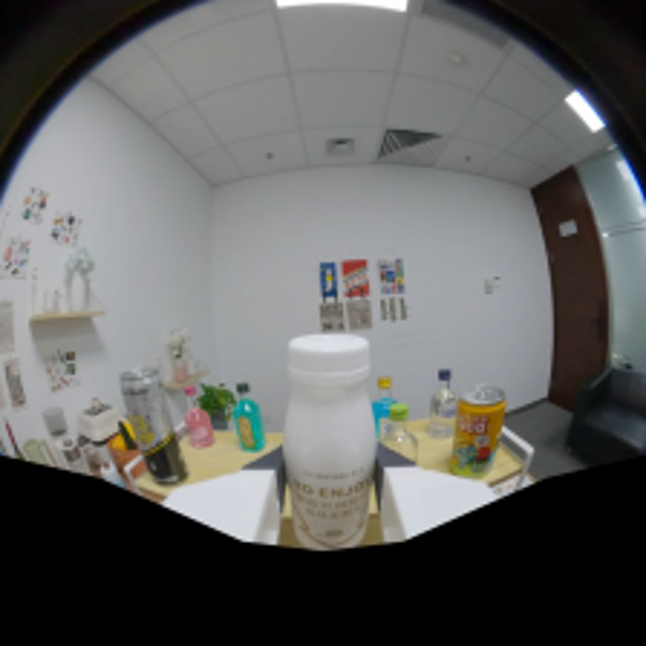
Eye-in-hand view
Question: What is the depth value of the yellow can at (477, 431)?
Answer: 19 centimetres

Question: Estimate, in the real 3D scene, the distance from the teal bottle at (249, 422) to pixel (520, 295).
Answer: 268 centimetres

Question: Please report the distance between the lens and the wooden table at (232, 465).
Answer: 28 centimetres

